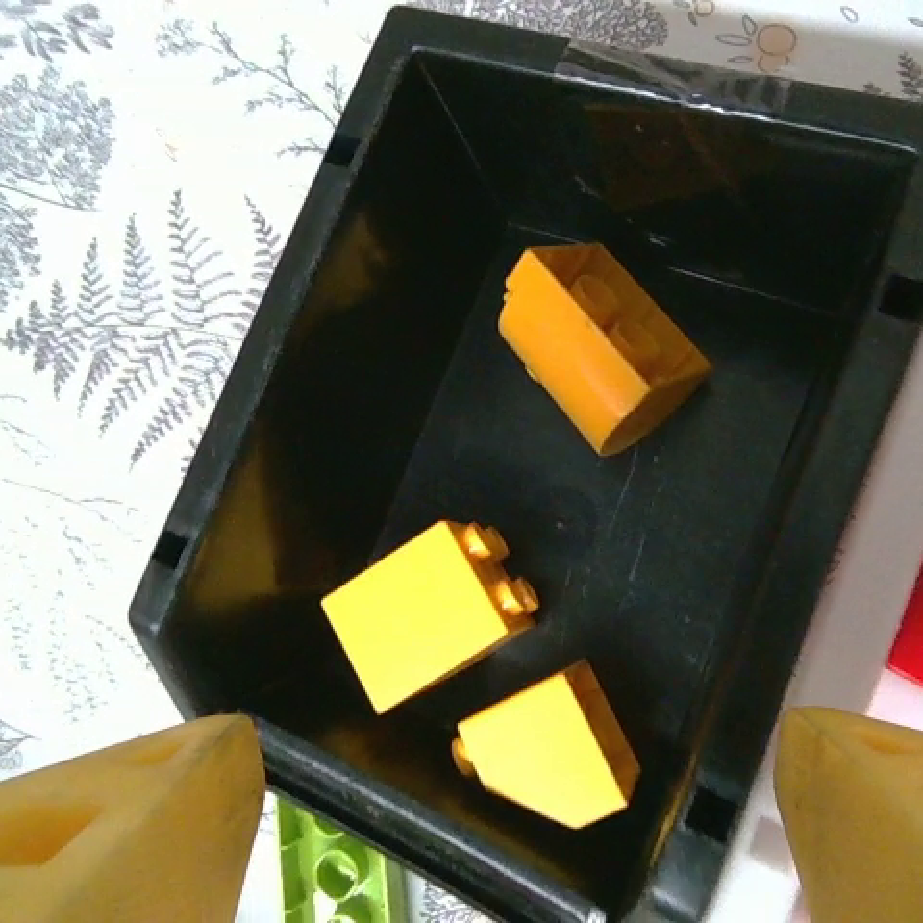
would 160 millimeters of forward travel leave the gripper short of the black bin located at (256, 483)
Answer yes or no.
no

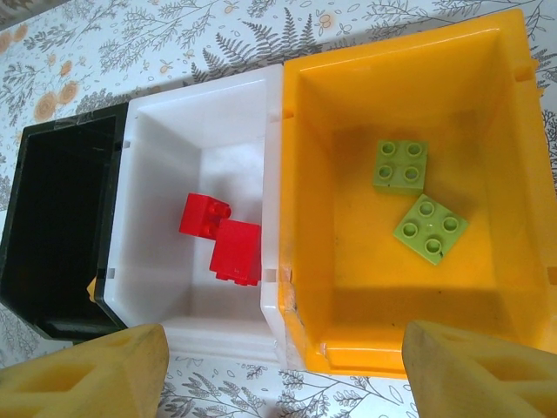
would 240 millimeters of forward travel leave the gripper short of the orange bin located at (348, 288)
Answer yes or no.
no

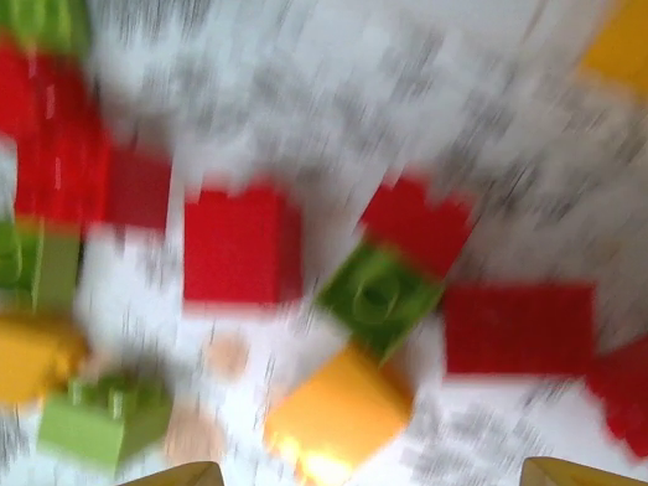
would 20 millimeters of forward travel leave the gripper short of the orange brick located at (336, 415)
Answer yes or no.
yes

